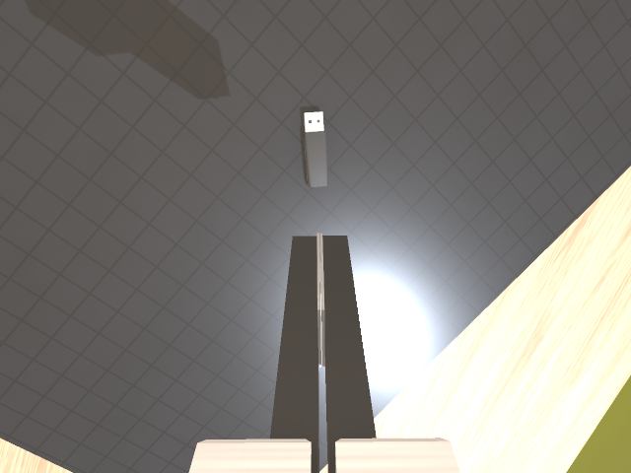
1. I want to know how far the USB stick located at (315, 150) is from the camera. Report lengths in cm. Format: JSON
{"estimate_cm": 21.3}
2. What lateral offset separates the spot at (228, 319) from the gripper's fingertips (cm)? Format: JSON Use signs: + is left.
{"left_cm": 6.6}
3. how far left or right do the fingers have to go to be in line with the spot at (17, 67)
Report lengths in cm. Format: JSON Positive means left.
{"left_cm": 17.0}
